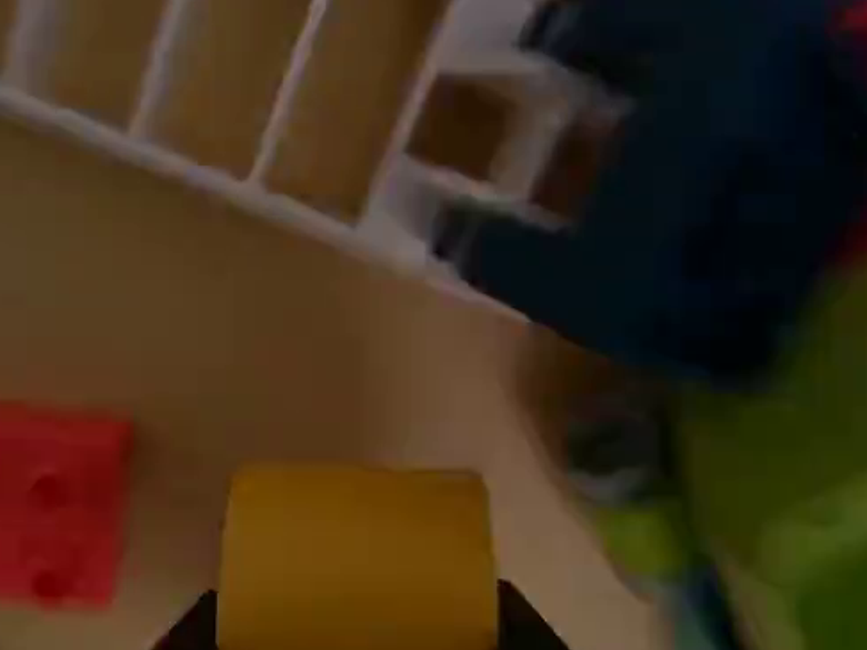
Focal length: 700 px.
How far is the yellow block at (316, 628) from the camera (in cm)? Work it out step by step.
True span ≈ 2.9 cm
Endpoints: (218, 628), (495, 628)
Apparent span = 495 - 218 = 277 px
Distance = focal length * true span / apparent span = 700 * 2.9 / 277 = 7.3 cm
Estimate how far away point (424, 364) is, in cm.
12.0
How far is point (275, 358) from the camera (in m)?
0.116
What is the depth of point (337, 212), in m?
0.106
